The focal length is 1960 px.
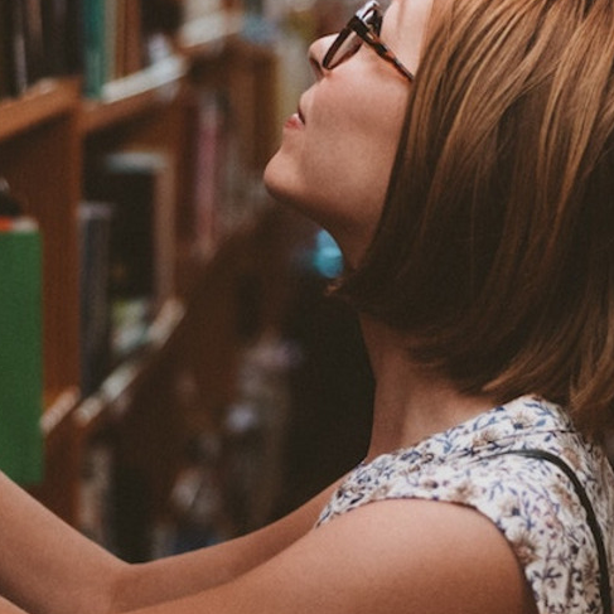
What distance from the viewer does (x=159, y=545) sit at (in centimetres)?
355

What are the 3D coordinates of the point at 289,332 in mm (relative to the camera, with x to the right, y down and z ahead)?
(-55, 79, 6107)

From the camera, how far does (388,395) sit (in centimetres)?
133

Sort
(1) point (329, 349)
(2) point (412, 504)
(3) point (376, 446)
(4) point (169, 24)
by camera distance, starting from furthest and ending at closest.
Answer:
(1) point (329, 349)
(4) point (169, 24)
(3) point (376, 446)
(2) point (412, 504)

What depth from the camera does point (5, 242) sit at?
192 centimetres

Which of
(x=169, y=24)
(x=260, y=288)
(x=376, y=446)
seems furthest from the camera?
(x=260, y=288)

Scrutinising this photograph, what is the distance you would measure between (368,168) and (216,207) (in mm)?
3189

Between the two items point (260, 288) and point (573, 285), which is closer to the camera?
point (573, 285)

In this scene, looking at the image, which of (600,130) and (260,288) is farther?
(260,288)

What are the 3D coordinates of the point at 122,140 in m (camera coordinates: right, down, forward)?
(-0.34, -0.31, 3.71)

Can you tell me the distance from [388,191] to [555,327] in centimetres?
14

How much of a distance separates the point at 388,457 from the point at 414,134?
0.20m

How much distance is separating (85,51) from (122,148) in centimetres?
122

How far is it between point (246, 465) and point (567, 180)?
3.69 m

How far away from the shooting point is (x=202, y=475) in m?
4.17

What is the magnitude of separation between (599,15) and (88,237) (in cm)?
145

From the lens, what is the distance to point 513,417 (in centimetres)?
122

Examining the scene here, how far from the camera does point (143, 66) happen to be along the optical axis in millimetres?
3254

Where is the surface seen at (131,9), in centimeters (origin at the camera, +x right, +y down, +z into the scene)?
(-27, -46, 311)

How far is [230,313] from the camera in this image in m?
5.22

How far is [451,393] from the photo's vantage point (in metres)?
1.29

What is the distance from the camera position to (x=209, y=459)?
4.36 m
